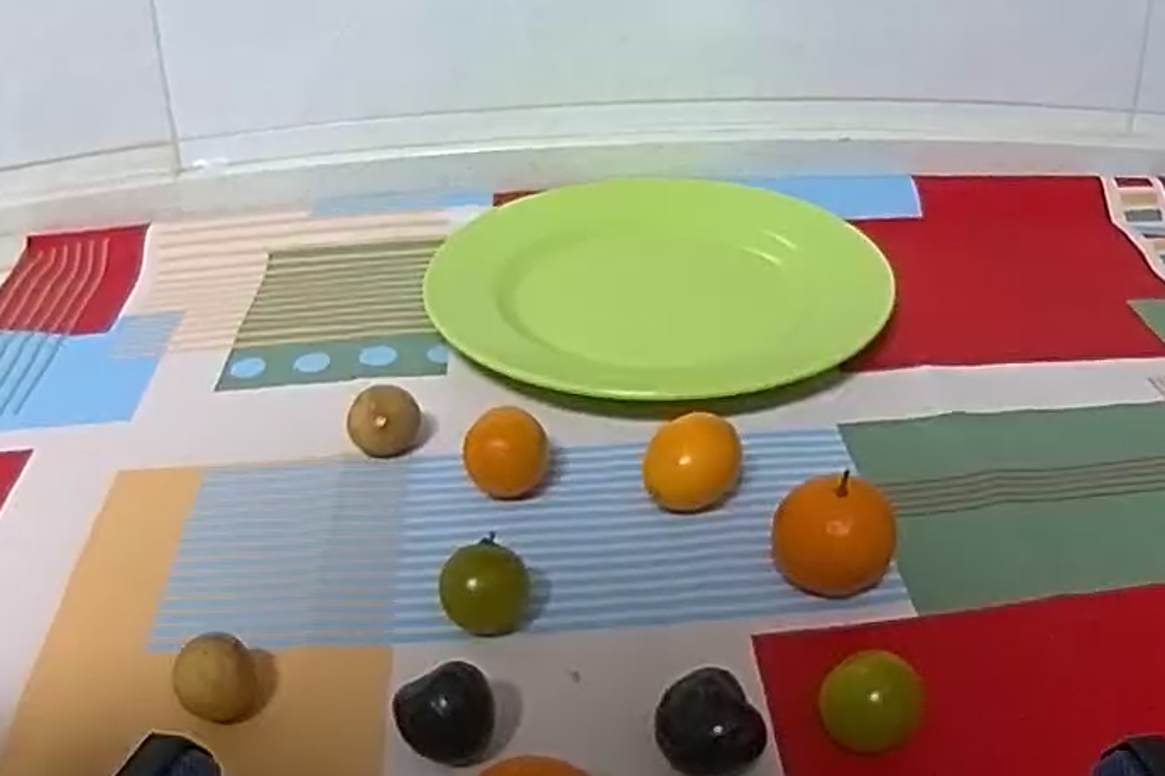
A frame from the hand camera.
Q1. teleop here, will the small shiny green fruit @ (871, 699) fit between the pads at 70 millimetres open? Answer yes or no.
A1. Yes.

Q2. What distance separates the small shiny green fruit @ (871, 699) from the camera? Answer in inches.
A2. 10.8 inches.

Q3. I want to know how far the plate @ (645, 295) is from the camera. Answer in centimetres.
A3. 49.5 centimetres.

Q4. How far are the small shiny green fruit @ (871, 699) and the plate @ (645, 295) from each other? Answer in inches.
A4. 10.6 inches.

